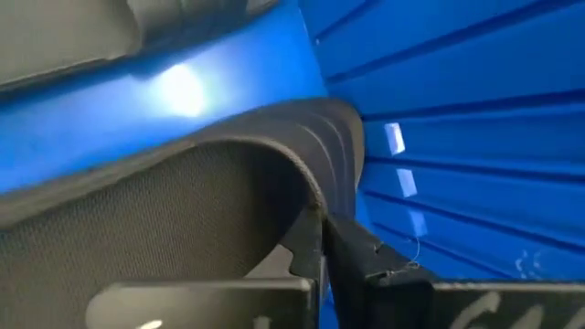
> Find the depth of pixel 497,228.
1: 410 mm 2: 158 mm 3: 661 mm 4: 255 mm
2
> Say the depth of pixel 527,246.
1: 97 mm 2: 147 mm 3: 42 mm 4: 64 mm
2
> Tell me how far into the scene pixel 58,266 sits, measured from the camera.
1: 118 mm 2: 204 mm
1
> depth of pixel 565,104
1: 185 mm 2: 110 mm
2
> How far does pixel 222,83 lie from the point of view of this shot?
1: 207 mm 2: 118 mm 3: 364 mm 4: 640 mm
1
